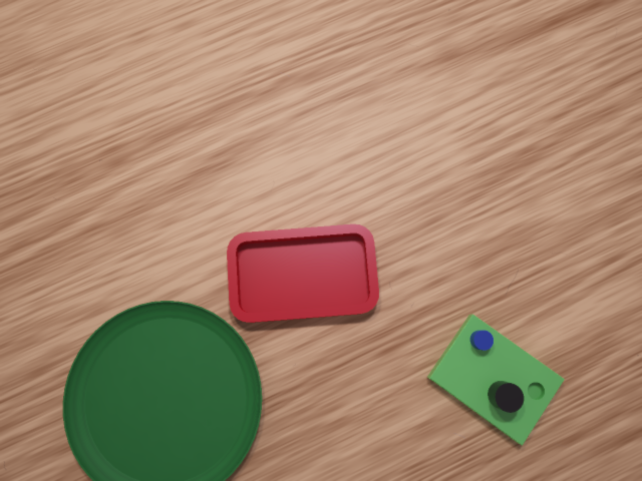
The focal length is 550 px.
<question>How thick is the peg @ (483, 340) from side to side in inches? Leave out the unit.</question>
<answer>0.6</answer>
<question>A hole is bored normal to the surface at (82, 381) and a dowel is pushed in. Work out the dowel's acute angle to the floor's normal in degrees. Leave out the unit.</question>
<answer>28</answer>
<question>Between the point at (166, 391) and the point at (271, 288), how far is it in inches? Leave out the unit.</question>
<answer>4.3</answer>
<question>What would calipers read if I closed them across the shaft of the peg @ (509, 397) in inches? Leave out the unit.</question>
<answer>0.8</answer>
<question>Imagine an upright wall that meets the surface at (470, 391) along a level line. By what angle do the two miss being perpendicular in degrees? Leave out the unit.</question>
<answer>0</answer>
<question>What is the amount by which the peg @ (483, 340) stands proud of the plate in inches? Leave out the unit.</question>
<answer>0.4</answer>
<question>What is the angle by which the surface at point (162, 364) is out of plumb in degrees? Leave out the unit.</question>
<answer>90</answer>
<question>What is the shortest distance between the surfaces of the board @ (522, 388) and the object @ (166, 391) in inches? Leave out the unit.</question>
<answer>4.8</answer>
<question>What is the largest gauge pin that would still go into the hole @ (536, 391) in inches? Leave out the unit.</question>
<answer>0.5</answer>
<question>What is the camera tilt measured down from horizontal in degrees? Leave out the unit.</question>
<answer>81</answer>
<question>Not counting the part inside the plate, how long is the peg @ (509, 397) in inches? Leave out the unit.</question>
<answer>0.7</answer>
